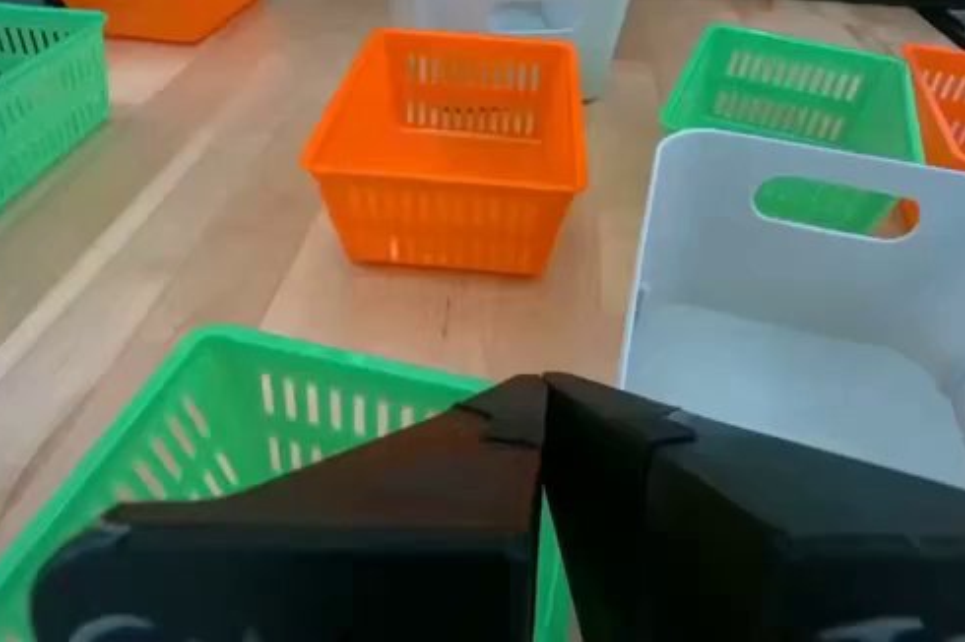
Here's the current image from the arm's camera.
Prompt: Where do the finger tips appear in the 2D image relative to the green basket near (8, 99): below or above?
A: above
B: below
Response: B: below

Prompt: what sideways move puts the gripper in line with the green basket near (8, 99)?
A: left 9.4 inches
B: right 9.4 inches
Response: A: left 9.4 inches

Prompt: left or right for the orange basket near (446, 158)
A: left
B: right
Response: A: left

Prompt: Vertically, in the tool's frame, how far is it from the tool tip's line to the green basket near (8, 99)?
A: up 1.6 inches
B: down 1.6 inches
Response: A: up 1.6 inches

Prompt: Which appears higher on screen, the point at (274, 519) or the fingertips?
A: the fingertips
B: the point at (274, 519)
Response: A: the fingertips

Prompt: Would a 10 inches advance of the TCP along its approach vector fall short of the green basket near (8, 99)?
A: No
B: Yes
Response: A: No

